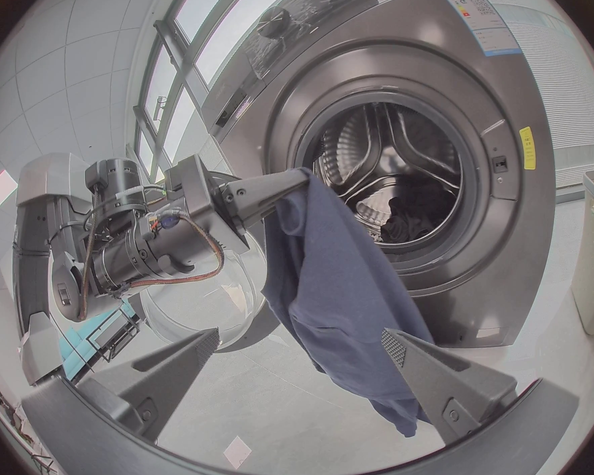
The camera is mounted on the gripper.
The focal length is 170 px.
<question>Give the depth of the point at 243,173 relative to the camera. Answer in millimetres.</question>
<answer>404</answer>
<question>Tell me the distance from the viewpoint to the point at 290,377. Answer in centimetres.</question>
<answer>50.6</answer>
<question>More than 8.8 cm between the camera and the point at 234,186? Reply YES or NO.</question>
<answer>YES.</answer>
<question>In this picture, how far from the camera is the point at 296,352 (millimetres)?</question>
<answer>594</answer>
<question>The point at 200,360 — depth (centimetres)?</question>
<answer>7.4</answer>
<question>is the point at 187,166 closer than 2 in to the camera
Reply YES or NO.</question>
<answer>NO.</answer>
